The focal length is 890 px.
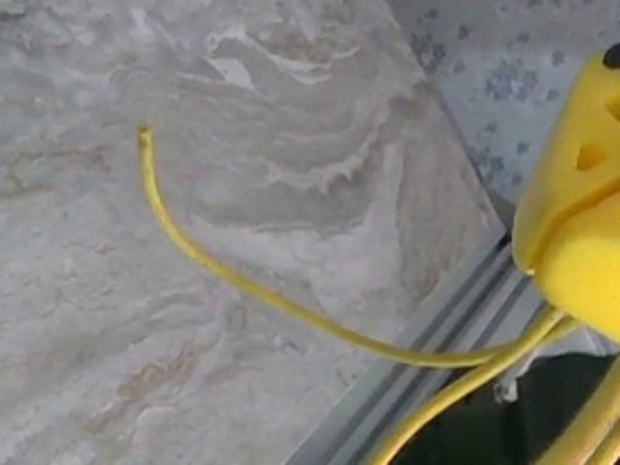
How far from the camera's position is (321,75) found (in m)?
0.628

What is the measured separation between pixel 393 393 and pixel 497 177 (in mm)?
327

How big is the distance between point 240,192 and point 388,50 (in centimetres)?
24.6

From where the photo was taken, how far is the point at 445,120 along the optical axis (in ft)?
2.430

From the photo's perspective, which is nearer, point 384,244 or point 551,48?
point 384,244

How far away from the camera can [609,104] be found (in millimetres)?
151

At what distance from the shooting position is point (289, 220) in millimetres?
550

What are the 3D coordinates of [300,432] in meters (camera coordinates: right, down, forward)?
(-0.005, 0.113, 0.494)

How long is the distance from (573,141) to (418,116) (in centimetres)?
57.1

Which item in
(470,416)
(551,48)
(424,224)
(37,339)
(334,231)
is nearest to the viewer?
(37,339)

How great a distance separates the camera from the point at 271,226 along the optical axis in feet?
1.753

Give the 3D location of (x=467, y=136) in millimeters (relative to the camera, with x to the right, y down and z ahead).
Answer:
(147, -89, 828)

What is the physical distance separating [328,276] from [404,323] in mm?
78

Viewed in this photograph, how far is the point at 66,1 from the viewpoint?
1.550 feet

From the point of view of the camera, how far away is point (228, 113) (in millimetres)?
540

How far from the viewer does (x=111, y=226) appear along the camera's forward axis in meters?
0.443

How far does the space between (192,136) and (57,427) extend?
0.192 metres

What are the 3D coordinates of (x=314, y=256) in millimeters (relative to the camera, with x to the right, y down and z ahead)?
(3, 15, 555)

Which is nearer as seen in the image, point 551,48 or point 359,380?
point 359,380

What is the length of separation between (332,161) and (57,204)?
0.745 ft

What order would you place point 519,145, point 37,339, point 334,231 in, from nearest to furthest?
point 37,339, point 334,231, point 519,145

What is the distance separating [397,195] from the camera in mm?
649

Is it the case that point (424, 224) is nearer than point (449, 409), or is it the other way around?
point (449, 409)
